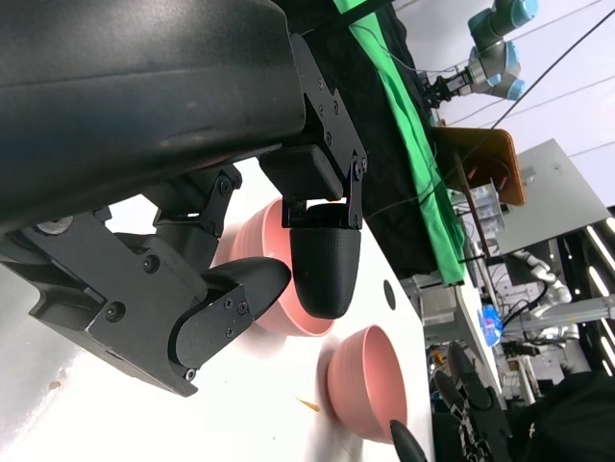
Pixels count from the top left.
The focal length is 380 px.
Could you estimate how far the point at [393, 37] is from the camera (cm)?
114.5

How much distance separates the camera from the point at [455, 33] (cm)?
150.1

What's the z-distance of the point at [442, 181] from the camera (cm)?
118.7

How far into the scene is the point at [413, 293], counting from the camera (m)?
1.247

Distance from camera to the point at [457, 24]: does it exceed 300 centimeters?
nope

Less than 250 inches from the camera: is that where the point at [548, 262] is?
yep

